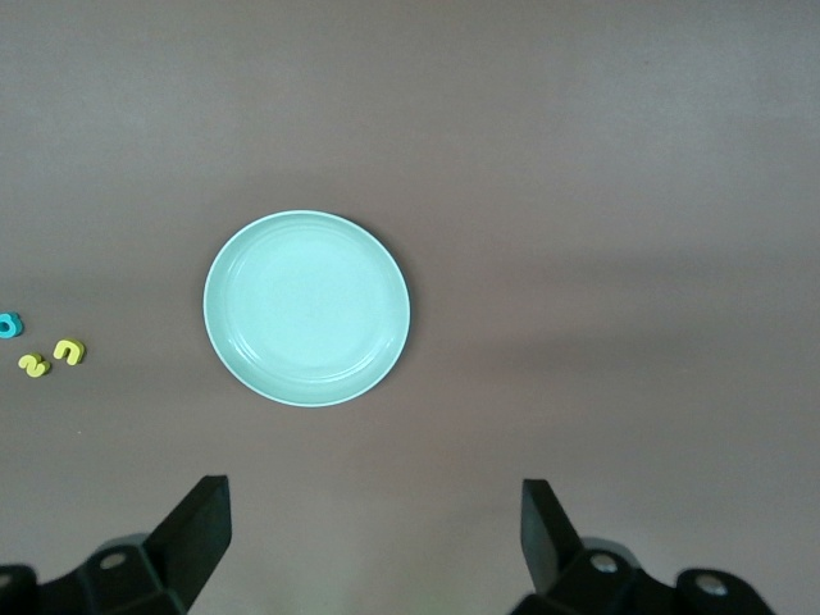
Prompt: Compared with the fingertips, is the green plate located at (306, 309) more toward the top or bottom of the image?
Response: top

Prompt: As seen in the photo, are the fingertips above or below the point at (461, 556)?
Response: above

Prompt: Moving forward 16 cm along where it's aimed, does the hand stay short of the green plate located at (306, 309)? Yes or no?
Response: yes

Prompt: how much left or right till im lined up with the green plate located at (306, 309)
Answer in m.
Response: 0.093 left

